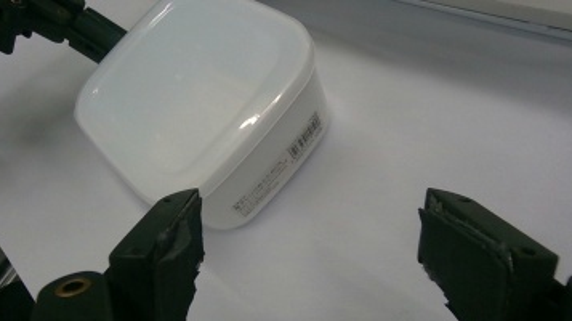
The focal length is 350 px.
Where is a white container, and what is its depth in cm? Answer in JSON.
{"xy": [202, 116], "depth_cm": 17.0}
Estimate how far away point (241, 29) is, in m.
0.180
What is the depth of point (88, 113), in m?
0.197
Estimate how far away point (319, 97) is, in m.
0.187
